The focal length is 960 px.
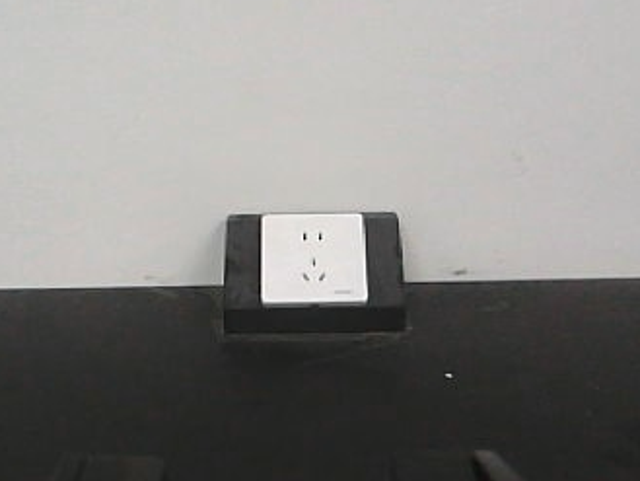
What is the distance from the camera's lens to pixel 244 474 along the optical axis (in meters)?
0.60

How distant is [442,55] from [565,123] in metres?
0.12

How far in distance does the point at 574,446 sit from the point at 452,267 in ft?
0.79

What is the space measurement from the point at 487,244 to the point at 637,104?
0.530 ft

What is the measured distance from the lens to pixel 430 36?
75.1 centimetres

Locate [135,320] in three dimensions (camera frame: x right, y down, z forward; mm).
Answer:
(-151, 66, 776)

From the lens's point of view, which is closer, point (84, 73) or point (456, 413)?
point (456, 413)

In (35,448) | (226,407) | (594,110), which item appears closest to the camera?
(35,448)

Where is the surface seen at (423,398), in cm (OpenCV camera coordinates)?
(7.2, 11.1, 67.4)

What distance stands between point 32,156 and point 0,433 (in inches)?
9.78

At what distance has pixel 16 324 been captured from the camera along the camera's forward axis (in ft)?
2.54

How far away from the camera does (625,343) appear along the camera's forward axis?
740 millimetres

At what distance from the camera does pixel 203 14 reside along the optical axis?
0.74 m

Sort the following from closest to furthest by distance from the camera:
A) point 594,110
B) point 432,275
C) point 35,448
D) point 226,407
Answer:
1. point 35,448
2. point 226,407
3. point 594,110
4. point 432,275

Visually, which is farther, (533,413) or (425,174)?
(425,174)

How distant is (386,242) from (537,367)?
6.14 inches

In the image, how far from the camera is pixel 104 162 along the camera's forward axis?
0.79 meters

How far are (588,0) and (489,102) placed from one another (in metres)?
0.10

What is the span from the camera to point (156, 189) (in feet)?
2.61

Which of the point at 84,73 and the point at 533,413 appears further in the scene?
the point at 84,73

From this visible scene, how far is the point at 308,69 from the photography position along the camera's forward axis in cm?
75.9

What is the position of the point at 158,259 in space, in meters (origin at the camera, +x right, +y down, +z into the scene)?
(-0.140, 0.017, 0.823)

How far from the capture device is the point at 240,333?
75.4 centimetres
